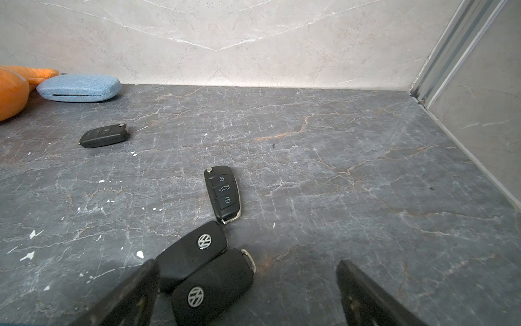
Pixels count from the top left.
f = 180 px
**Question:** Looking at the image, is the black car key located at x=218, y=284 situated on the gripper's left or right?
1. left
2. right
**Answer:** 1

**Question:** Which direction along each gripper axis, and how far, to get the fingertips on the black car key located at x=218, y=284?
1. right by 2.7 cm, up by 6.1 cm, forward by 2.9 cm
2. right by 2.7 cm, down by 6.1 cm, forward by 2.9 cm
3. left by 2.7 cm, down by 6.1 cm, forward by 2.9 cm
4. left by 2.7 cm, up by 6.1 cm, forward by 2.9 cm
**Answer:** 3

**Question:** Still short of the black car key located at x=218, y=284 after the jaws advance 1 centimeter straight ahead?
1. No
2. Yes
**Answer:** 2

